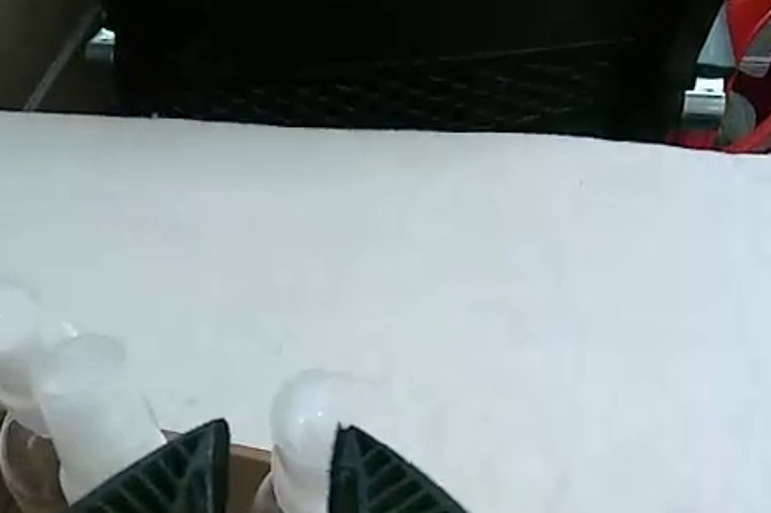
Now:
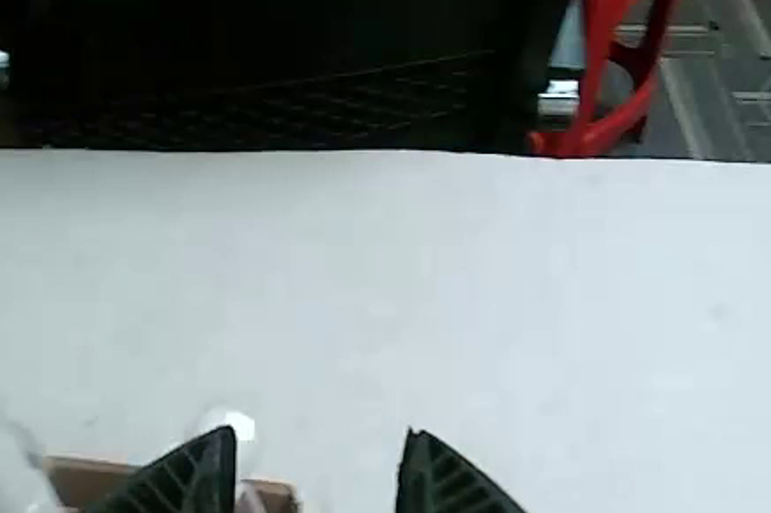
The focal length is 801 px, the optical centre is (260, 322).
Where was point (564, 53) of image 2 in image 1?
[714, 50]
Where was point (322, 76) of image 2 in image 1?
[446, 61]
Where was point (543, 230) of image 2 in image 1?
[704, 221]
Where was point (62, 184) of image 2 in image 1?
[169, 150]
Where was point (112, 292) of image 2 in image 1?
[216, 260]
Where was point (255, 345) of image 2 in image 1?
[370, 324]
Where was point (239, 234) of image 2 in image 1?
[356, 208]
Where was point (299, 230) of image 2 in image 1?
[422, 207]
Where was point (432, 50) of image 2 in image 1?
[570, 35]
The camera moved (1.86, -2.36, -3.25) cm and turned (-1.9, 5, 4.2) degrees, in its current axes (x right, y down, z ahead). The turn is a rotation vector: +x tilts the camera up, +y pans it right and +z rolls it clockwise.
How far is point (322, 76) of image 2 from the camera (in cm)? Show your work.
In image 1: (446, 61)
Lens distortion: small
Corrected for the turn = (446, 61) rotated by (1.9, -5, -4.2) degrees = (355, 25)
Disparity in y = 25 − 76 = -51 px
Pixels from centre = 25 − 322 = -297 px
Depth = (focal length × move down − pixels from centre × move ahead) ÷ disparity = (801 × (-2.36) − (-297) × (-3.25)) ÷ (-51) = (-1890.36 − 965.25) ÷ (-51) = -2855.61 ÷ (-51) = 56.0 cm
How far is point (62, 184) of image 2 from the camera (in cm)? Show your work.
In image 1: (169, 150)
Lens distortion: small
Corrected for the turn = (169, 150) rotated by (1.9, -5, -4.2) degrees = (83, 129)
Disparity in y = 129 − 184 = -55 px
Pixels from centre = 129 − 322 = -193 px
Depth = (focal length × move down − pixels from centre × move ahead) ÷ disparity = (801 × (-2.36) − (-193) × (-3.25)) ÷ (-55) = (-1890.36 − 627.25) ÷ (-55) = -2517.61 ÷ (-55) = 45.8 cm
